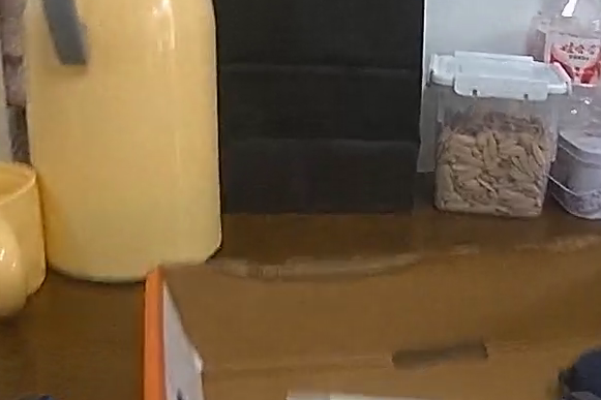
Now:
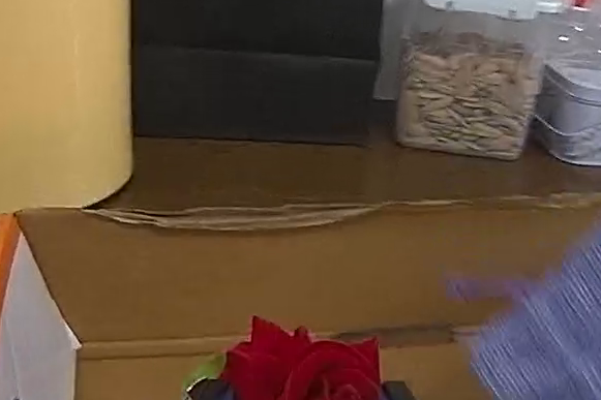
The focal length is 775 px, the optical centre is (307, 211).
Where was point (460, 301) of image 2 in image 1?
[489, 326]
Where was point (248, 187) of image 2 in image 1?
[317, 249]
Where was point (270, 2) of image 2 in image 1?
[327, 96]
